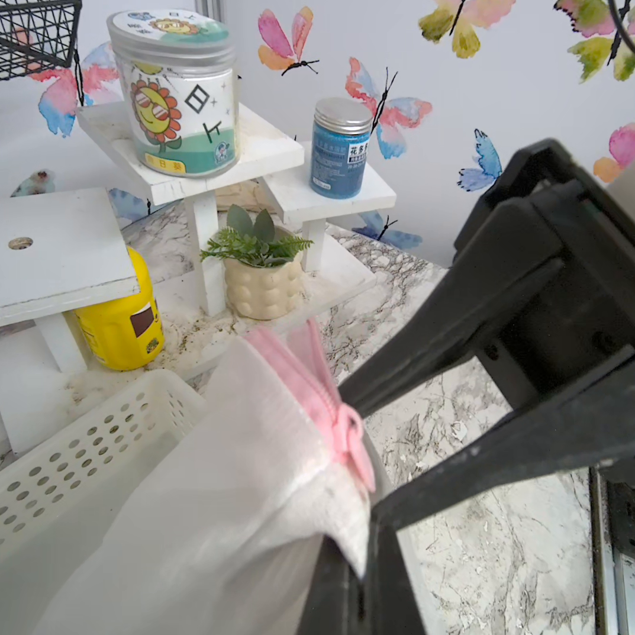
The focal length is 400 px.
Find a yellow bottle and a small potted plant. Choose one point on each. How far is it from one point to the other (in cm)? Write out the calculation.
Yellow bottle: pixel (122, 328), depth ≈ 39.3 cm
Small potted plant: pixel (260, 249), depth ≈ 45.9 cm
Difference in the image plane ≈ 14.8 cm
Depth difference = 45.9 - 39.3 = 6.6 cm
Total distance = √(difference in the image plane² + depth difference²) = √(14.8² + 6.6²) = 16.2 cm
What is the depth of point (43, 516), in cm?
32.9
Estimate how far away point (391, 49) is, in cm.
59.2
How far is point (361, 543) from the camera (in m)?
0.081
